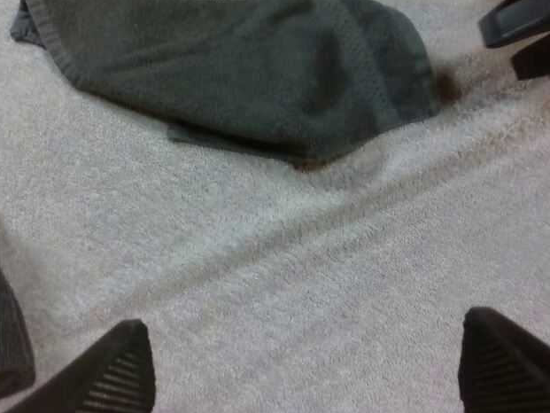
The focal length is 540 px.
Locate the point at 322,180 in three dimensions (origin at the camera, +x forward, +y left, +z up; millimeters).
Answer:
(417, -37, 20)

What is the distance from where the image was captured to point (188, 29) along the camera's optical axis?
43.7 centimetres

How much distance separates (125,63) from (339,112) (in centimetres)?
16.9

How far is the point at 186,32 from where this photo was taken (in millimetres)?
435

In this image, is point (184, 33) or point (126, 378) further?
point (184, 33)

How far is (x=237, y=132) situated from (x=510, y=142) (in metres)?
0.232

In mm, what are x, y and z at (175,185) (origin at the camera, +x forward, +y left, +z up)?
(399, 73, 15)

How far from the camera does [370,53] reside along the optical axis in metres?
0.457

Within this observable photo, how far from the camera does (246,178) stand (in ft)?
1.342

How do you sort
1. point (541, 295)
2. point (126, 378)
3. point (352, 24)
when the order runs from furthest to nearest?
point (352, 24)
point (541, 295)
point (126, 378)

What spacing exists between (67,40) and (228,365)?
0.903 feet

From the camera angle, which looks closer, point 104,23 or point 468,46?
point 104,23

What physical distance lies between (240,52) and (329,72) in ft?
0.243

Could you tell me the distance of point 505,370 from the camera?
8.3cm

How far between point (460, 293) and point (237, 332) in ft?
0.541

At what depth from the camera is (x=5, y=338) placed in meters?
0.300

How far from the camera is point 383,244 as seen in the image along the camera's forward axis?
0.400m

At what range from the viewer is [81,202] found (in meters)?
0.385

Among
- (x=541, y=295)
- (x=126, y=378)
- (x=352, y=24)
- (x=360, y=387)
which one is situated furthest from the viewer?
(x=352, y=24)

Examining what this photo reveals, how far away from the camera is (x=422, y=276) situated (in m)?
0.394

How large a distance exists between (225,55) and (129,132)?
0.096 meters

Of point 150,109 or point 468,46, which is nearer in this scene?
point 150,109

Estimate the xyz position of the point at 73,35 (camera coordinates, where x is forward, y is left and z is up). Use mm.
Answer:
(426, 156, 132)
